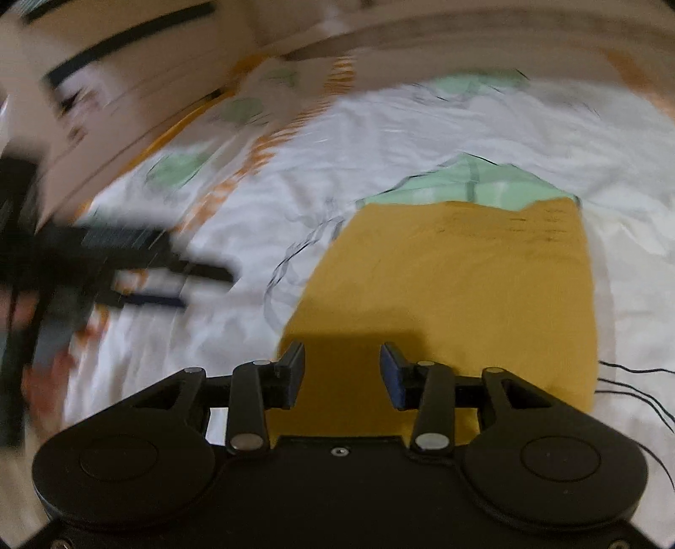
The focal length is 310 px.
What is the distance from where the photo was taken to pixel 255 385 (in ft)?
0.264

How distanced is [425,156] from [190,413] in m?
0.407

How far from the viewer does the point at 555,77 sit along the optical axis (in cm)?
47.2

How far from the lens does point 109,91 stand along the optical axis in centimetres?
65.9

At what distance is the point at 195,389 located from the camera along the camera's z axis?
0.247ft

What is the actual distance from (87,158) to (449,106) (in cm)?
95.6

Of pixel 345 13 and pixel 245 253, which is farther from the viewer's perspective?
pixel 345 13

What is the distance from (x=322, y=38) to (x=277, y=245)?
1.013 m

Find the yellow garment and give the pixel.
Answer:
(455, 291)

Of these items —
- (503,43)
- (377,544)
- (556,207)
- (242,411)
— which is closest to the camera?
(377,544)

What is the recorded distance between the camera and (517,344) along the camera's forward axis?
166mm

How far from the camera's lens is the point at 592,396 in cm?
12.2

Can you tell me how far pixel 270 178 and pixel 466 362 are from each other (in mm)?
421

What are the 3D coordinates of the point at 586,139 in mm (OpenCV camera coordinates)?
(315, -174, 283)

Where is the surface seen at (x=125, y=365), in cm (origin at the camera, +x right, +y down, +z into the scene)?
(-23.5, 9.8, 27.7)

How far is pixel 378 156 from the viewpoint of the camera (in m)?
0.427

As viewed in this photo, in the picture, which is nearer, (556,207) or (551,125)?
(556,207)

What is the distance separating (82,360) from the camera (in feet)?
0.993
